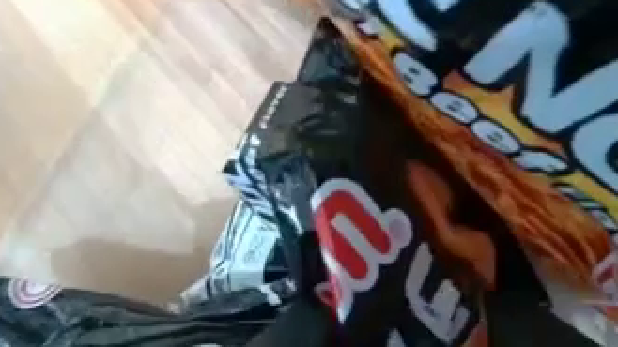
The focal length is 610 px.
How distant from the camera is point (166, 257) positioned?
0.12m

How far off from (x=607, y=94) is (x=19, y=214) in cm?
11.6

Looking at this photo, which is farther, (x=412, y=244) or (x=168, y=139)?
(x=168, y=139)

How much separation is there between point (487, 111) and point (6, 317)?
100 millimetres

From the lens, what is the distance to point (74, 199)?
0.13m

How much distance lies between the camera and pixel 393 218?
0.09 m

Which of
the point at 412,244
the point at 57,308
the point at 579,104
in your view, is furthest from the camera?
the point at 57,308

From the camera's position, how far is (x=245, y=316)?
0.10 m

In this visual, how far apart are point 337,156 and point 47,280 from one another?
8.0 cm

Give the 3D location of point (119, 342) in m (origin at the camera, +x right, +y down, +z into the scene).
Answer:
(-0.034, 0.030, 0.108)

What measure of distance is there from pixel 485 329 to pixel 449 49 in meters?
0.04

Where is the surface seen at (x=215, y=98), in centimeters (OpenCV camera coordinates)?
(-1.8, -1.4, 12.1)

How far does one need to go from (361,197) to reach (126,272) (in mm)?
65

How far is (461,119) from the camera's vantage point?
8.0cm

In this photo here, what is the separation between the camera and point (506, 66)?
0.224 feet

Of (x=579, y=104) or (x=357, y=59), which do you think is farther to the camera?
(x=357, y=59)

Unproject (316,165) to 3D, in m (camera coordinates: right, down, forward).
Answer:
(0.001, -0.001, 0.083)

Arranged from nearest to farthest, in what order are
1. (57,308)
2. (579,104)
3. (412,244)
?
(579,104) → (412,244) → (57,308)

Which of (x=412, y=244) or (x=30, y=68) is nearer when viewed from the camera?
(x=412, y=244)

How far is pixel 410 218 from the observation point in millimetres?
87

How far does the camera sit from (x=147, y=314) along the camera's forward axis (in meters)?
0.11

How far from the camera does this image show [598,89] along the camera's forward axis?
63 millimetres
